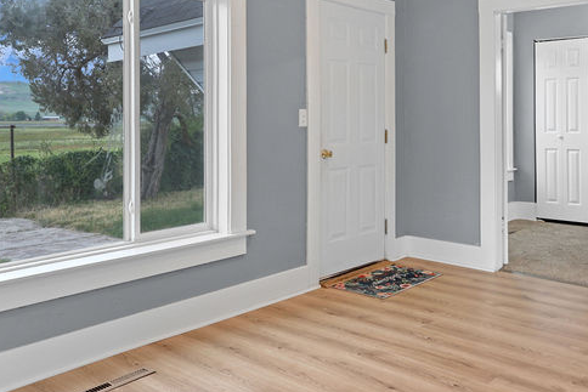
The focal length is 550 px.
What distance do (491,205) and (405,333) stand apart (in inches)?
63.5

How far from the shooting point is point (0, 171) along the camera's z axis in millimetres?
2886

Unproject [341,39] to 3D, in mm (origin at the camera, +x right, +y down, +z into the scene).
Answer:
(387, -1239, 4200)

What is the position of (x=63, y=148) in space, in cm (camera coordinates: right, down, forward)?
(-119, -27, 306)

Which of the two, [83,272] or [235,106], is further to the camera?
[235,106]

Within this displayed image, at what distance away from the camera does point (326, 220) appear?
14.0 ft

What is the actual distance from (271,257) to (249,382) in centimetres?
119

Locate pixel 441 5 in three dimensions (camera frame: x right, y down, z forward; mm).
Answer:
(1277, -1644, 4467)

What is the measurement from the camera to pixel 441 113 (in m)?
4.59

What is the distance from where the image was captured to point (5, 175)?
2902 mm

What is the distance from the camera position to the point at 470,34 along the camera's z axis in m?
4.30

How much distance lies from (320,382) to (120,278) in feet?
3.89

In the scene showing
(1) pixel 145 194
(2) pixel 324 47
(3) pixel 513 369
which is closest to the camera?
(3) pixel 513 369

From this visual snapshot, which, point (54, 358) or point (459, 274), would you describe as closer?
point (54, 358)

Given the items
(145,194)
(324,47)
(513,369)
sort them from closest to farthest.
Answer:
1. (513,369)
2. (145,194)
3. (324,47)

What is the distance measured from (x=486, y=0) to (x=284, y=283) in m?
2.69

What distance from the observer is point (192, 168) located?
11.7ft

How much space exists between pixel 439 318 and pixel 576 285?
1295 millimetres

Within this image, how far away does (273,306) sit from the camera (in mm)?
3820

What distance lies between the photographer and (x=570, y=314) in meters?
3.43

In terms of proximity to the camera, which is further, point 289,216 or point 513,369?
point 289,216

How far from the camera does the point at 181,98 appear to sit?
137 inches

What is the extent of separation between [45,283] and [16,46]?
117 centimetres
